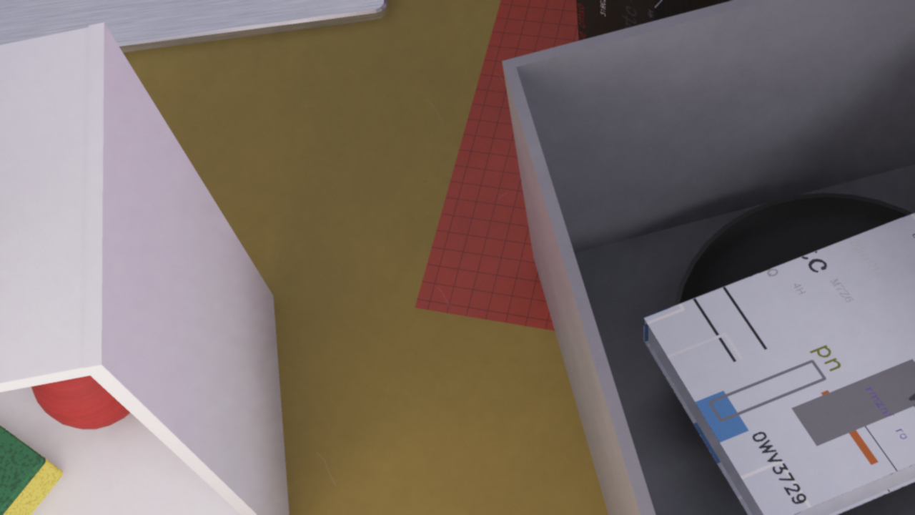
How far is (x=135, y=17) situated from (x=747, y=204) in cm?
50.4

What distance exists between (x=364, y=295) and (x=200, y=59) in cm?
25.8

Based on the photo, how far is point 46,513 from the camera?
29.53 inches

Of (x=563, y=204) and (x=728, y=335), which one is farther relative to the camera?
(x=563, y=204)

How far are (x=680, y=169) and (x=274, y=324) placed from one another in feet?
0.958

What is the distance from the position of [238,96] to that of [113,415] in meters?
0.280

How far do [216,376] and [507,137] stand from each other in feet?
1.029

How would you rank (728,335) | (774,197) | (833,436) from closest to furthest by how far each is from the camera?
(833,436), (728,335), (774,197)

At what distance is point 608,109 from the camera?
655mm

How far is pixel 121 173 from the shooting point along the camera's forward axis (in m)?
0.535

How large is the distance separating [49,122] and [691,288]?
15.63 inches

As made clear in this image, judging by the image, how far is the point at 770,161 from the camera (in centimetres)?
74.4

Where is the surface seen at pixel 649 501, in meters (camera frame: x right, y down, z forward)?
(0.081, 0.102, 0.488)

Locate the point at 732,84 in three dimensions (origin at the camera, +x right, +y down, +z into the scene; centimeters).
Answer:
(15.6, -9.8, 65.9)

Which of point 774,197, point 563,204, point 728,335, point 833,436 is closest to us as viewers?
point 833,436

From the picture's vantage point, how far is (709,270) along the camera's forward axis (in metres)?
0.740

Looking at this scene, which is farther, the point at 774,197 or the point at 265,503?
the point at 774,197

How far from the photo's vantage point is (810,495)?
1.951 ft

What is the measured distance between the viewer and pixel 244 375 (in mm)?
690

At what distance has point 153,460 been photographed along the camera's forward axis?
758 millimetres

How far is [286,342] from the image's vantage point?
0.794 metres

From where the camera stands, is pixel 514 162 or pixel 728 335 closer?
pixel 728 335

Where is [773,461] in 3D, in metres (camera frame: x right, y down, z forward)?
(0.165, 0.107, 0.609)
